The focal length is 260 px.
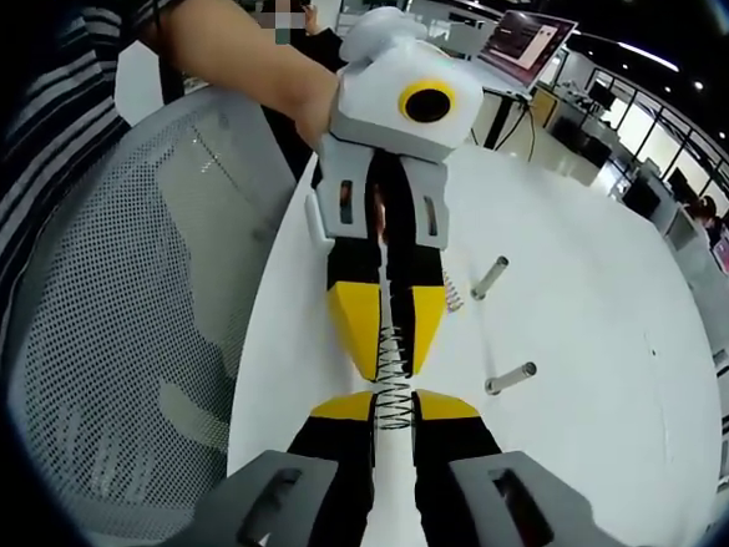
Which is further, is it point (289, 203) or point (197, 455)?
point (289, 203)

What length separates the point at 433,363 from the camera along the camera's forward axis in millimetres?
211

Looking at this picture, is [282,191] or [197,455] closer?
[197,455]

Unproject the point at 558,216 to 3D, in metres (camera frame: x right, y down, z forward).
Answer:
(0.358, -0.110, 0.385)

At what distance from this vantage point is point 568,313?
0.255 metres

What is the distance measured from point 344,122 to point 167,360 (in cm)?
21.4

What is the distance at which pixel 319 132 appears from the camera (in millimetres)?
162

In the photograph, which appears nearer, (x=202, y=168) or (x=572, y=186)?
(x=202, y=168)

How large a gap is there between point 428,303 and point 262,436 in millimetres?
157

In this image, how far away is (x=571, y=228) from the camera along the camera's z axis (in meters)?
0.370

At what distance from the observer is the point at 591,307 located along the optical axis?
264 mm

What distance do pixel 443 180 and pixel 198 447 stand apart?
287mm

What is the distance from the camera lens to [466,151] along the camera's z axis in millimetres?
475

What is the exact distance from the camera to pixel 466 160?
1.474 feet

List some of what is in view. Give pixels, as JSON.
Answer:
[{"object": "chair", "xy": [114, 308]}]

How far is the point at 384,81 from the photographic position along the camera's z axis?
99 mm

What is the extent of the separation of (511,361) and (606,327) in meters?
0.198

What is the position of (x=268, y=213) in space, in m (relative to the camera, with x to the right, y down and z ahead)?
(-0.118, -0.073, 0.303)
